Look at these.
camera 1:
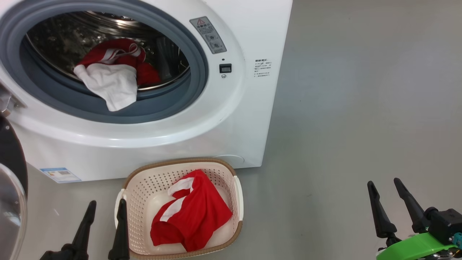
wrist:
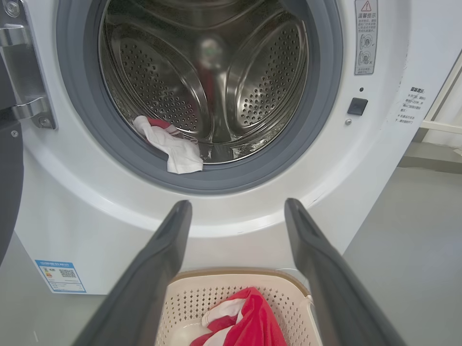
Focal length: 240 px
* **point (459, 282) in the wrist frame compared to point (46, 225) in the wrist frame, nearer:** point (46, 225) in the wrist frame
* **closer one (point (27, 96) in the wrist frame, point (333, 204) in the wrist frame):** point (27, 96) in the wrist frame
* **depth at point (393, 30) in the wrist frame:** 25 centimeters
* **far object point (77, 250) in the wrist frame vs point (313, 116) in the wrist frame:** point (77, 250) in the wrist frame
